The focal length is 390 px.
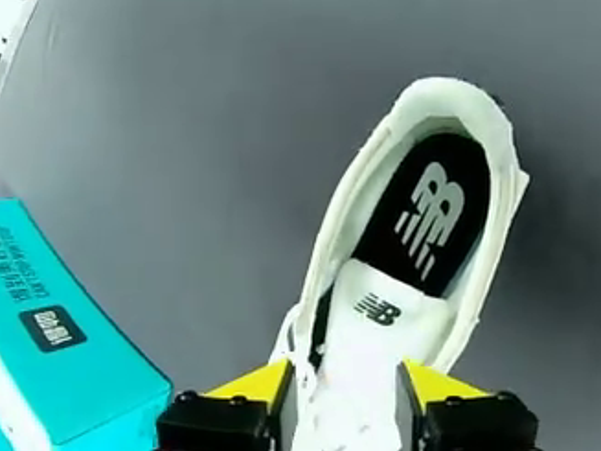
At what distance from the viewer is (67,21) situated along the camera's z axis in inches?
16.38

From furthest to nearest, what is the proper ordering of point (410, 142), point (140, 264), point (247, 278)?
point (140, 264), point (247, 278), point (410, 142)

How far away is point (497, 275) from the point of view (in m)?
0.222

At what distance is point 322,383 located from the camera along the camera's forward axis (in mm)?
191

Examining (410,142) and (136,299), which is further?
(136,299)

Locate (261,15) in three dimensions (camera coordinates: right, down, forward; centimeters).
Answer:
(-3.6, -17.2, 28.7)

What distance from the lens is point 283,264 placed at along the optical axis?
28.1cm

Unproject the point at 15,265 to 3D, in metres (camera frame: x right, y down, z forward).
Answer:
(-0.317, 0.046, 0.343)

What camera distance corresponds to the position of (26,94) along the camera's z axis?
0.453 meters

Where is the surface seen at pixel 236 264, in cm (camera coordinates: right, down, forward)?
(-5.0, 3.0, 29.8)

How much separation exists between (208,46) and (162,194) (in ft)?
0.440

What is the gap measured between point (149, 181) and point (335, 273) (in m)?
0.223

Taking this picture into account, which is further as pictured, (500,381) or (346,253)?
(500,381)

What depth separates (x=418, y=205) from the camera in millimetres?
204

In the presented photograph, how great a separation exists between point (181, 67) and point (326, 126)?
0.157m

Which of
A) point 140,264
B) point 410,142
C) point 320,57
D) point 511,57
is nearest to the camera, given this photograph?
point 410,142

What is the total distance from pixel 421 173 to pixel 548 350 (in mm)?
147

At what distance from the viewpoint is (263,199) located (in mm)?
287

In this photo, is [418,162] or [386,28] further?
[386,28]

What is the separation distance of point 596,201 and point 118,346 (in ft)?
1.362

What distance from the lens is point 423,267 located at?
203 mm

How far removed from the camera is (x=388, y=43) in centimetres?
24.7

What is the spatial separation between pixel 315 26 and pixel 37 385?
0.357 m
